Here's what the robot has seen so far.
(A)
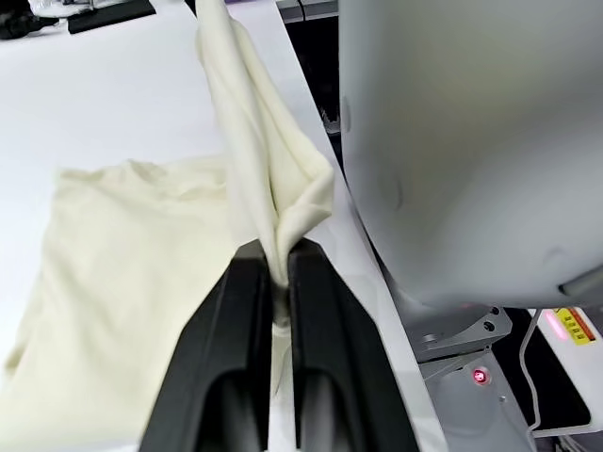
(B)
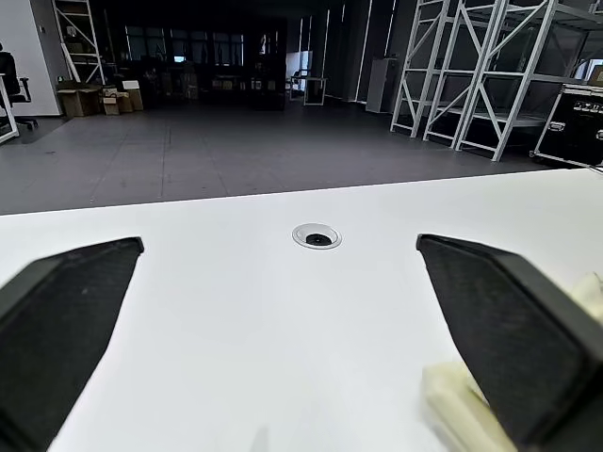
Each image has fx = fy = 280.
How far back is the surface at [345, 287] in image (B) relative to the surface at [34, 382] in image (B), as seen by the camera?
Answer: About 24.2 centimetres further away.
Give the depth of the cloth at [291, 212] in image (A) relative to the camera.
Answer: About 8.7 centimetres.
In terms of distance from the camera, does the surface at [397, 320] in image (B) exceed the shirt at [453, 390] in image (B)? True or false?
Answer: True
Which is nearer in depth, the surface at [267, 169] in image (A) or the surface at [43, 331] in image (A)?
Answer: The surface at [267, 169] in image (A) is in front.
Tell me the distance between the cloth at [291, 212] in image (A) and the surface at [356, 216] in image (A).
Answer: I get 18.0 centimetres.
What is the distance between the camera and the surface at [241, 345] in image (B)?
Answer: Maybe 23.0 centimetres.
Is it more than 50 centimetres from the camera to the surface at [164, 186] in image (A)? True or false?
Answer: False
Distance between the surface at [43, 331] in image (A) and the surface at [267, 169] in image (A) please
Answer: roughly 23.2 centimetres
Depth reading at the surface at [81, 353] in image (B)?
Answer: Estimated at 6.8 centimetres.
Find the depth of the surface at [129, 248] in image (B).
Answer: It's 9.0 centimetres away.
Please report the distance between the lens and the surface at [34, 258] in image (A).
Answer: 25.0 centimetres or so.
